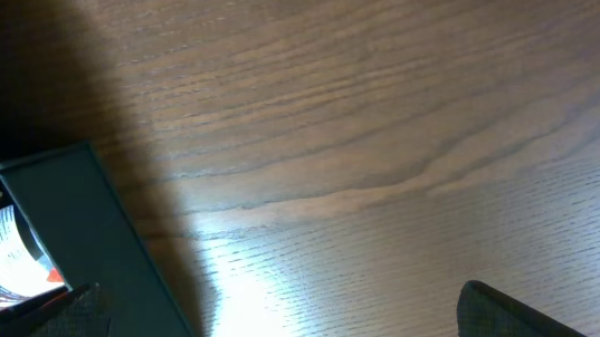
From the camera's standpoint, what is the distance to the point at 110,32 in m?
0.215

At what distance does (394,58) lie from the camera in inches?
9.22

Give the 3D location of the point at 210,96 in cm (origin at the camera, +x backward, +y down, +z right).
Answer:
(-22.8, -4.6, -5.7)

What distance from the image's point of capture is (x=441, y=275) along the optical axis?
27.1 centimetres

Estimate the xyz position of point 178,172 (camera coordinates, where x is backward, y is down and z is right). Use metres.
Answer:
(-0.237, 0.003, -0.081)

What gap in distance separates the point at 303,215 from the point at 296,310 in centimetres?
7.5

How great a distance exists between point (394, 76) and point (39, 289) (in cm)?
23.8

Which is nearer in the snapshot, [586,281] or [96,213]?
[96,213]

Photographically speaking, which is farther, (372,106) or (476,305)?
(372,106)

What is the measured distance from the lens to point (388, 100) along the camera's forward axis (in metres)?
0.240

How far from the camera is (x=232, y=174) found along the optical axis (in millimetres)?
241

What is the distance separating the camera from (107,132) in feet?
0.743

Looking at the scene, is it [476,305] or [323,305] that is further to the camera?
[323,305]

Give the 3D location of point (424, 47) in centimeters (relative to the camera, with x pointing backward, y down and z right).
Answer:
(-23.4, -7.6, 7.8)

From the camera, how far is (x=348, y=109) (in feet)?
0.782

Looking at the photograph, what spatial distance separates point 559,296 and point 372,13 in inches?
9.94

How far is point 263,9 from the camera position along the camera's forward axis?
0.723 feet

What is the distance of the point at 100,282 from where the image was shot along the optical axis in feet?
0.602

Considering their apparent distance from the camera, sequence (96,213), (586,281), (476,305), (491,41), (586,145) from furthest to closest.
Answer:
1. (586,281)
2. (586,145)
3. (491,41)
4. (96,213)
5. (476,305)

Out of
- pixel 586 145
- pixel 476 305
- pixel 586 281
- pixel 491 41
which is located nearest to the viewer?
pixel 476 305

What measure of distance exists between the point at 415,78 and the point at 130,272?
21.7 cm

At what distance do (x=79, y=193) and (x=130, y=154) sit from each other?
0.043 metres

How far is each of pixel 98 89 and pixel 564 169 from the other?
316mm
